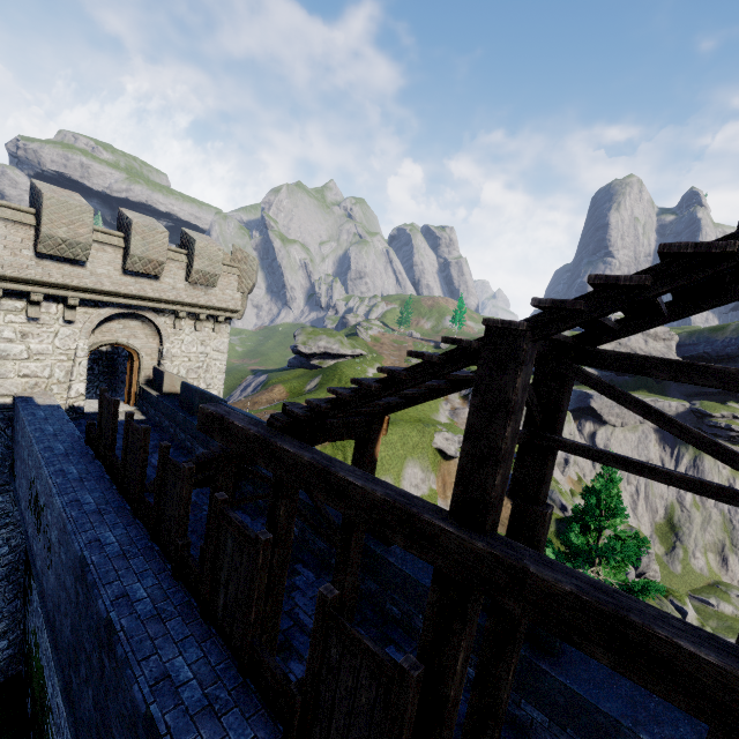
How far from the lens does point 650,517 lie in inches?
2363

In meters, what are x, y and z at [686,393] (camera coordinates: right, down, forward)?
(59.46, 4.44, 69.31)

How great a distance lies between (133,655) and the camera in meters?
4.24

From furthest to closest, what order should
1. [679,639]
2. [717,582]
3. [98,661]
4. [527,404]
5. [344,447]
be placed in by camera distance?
[717,582], [344,447], [98,661], [527,404], [679,639]

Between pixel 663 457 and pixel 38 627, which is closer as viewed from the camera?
pixel 38 627

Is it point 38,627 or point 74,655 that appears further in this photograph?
point 38,627

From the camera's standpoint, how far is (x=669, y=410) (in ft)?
209

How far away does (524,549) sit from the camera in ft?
9.27

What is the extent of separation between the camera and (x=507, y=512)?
3972 cm

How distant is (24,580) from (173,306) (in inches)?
446

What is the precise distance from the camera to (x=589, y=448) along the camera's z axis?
3.63m

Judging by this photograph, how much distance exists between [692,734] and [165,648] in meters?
6.30

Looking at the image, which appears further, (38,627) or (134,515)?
(38,627)

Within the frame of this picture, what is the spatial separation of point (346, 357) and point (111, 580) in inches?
2415

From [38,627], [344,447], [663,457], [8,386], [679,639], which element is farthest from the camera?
[663,457]

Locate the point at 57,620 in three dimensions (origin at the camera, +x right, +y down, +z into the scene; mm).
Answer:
(-5663, 4553, 6699)

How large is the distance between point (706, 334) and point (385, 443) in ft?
216

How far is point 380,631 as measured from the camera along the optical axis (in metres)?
6.44

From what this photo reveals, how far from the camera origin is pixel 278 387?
57.7 meters

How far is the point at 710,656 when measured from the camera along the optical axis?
2039 mm

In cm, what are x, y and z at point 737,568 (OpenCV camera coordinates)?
(5468, 2961, 5494)

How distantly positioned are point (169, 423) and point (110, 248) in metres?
6.74

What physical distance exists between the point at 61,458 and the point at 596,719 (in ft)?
35.6
